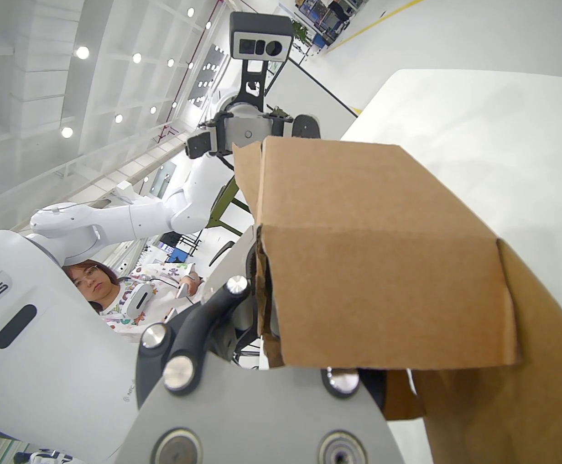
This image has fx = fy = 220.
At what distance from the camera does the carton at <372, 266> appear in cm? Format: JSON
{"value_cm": 6.8}
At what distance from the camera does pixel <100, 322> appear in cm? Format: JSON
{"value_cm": 40.7}
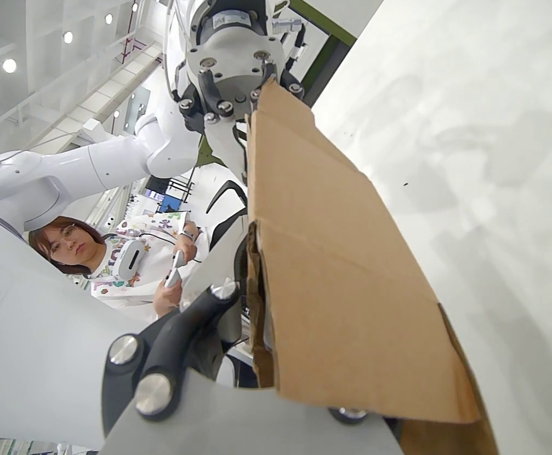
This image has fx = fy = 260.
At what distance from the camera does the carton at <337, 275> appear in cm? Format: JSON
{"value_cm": 7.8}
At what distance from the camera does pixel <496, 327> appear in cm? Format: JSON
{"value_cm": 18.0}
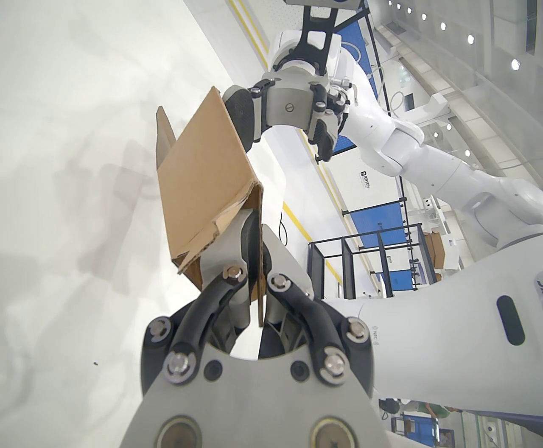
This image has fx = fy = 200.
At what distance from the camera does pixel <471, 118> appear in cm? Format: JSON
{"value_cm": 371.1}
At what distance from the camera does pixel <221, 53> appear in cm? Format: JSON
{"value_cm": 162.6}
